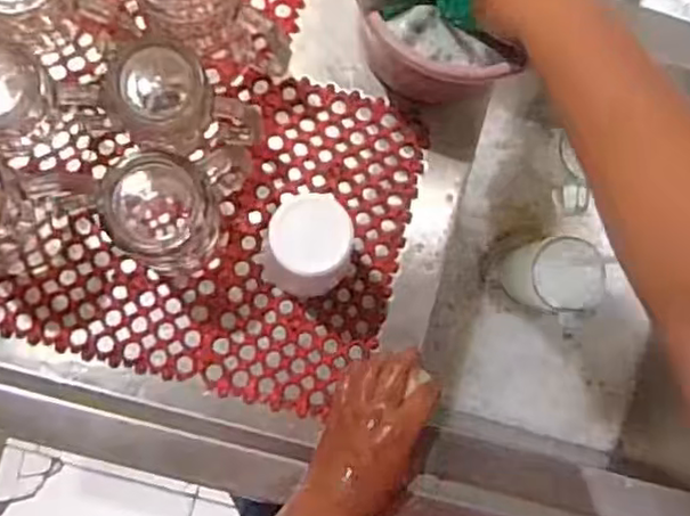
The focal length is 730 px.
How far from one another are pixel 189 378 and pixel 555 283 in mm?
436

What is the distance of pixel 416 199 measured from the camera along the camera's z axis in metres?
0.68

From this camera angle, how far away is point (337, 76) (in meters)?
0.68

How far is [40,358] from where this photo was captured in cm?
63.5

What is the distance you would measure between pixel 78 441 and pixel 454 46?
475 mm

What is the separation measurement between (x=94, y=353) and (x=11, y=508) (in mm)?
1073

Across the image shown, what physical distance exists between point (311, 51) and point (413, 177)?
0.497ft

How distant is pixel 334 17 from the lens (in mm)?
688

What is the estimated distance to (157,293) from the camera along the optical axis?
2.134ft

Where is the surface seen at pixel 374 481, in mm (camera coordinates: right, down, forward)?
(24, 183, 591)

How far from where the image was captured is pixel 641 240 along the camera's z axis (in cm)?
40.7

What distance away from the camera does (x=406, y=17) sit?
24.66 inches

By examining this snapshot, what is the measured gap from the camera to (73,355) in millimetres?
639

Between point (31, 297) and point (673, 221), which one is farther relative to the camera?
point (31, 297)

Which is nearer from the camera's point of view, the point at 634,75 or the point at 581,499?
the point at 634,75

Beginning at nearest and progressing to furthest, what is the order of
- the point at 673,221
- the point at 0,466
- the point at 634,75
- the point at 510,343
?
1. the point at 673,221
2. the point at 634,75
3. the point at 510,343
4. the point at 0,466

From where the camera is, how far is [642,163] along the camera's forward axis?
419 mm

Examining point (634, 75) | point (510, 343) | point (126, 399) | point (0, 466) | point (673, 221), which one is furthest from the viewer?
point (0, 466)

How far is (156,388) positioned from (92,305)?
94 millimetres

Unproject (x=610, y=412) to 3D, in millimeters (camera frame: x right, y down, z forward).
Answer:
(353, 207, 964)

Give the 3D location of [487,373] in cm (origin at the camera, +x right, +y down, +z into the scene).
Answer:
(18.9, 15.4, 96.5)

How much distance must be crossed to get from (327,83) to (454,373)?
0.45 meters

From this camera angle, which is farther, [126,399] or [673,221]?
[126,399]
